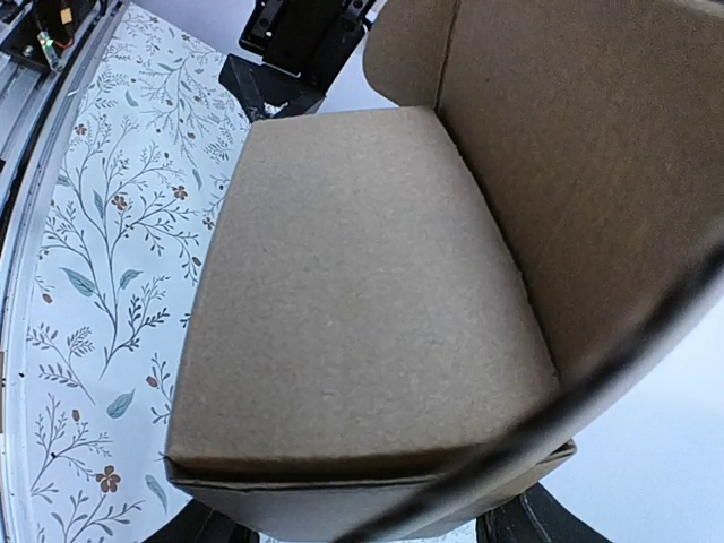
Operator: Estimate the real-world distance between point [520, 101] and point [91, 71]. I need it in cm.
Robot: around 46.7 centimeters
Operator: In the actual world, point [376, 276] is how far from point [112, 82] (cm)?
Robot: around 46.0 centimeters
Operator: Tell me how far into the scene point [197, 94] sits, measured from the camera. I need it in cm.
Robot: around 46.8 centimeters
